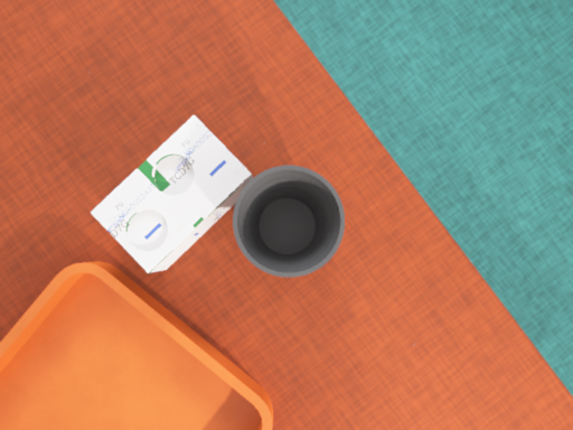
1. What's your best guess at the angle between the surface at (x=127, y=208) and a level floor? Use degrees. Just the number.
1
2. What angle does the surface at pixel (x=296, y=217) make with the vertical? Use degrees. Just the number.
90
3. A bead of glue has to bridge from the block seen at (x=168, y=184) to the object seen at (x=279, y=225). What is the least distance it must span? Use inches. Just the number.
0.4
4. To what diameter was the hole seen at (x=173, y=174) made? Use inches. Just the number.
1.2
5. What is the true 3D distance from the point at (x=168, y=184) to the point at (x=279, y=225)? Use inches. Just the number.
4.0
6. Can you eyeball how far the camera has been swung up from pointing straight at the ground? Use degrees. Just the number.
4
